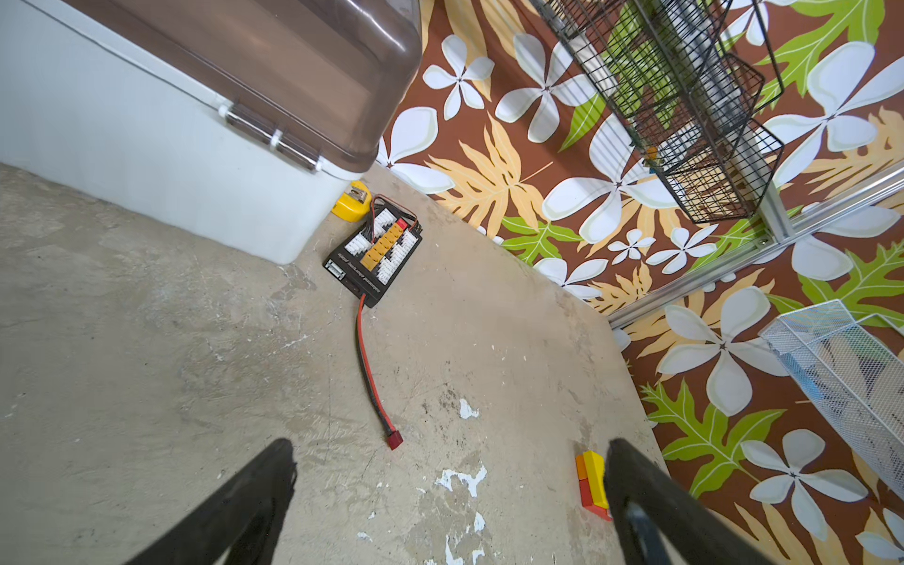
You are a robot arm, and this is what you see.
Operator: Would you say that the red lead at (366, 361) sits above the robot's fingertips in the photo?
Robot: Yes.
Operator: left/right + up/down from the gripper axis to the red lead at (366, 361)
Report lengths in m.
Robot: The gripper should go 0.076 m to the left and 0.112 m down.
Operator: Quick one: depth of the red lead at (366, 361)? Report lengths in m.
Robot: It's about 0.299 m away.
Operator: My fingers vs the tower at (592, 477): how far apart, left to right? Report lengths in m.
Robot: Approximately 0.193 m to the right.
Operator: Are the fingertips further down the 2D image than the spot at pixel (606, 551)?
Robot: No.
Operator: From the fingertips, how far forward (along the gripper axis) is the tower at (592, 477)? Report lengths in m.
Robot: 0.202 m forward.
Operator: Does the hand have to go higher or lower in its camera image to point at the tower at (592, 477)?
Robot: Down, in the camera frame.
